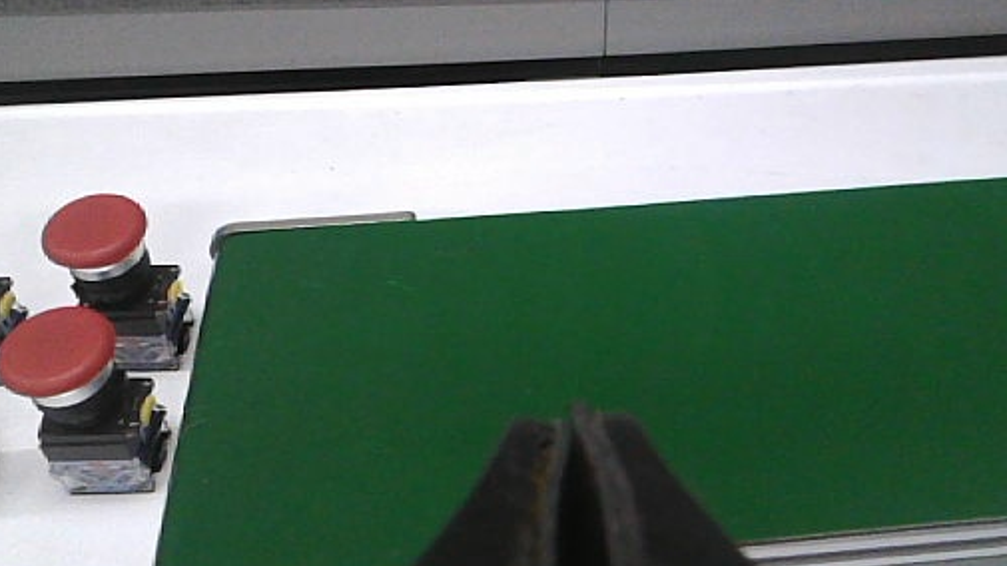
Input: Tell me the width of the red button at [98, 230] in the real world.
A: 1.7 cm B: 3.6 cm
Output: B
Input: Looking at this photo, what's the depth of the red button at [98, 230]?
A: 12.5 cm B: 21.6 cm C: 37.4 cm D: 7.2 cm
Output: C
